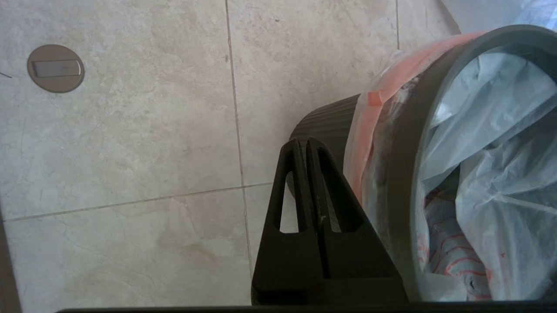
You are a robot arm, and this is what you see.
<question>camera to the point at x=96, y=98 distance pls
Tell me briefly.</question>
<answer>Approximately 0.377 meters.</answer>
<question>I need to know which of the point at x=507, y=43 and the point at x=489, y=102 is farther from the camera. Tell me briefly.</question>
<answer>Farther: the point at x=489, y=102</answer>
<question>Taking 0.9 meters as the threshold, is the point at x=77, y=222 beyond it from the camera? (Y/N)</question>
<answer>N</answer>
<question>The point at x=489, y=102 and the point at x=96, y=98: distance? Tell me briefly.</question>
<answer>About 0.457 meters apart.</answer>
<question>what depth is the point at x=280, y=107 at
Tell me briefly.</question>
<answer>0.458 meters or so.</answer>
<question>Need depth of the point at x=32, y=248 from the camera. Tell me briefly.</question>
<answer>About 0.368 meters from the camera.</answer>
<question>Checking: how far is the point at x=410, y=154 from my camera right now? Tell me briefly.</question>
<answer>Approximately 0.165 meters.</answer>
